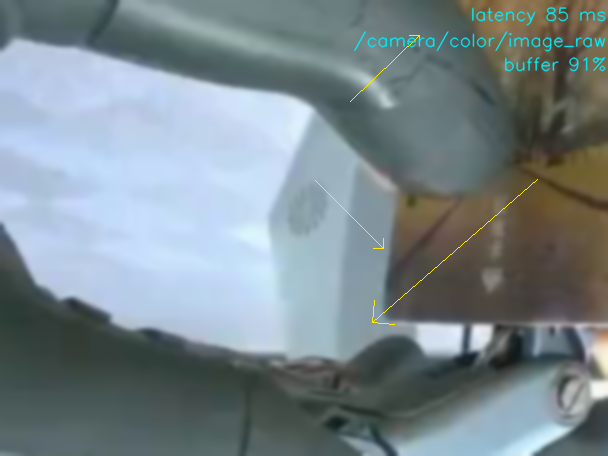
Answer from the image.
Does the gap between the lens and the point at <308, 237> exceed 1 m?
Yes
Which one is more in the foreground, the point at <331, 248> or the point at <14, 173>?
The point at <331, 248>
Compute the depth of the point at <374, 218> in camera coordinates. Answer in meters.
1.36 m
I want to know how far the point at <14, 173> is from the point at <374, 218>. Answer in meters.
2.12 m
